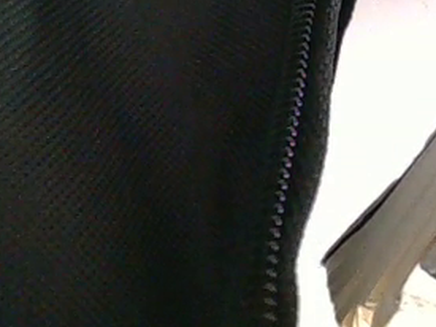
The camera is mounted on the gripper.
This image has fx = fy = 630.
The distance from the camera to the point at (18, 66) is 10.5 centimeters.
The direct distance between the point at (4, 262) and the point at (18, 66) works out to 3.2 centimeters.
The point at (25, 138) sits 10.3 centimeters from the camera.
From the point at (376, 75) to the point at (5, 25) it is 20.1 centimeters.
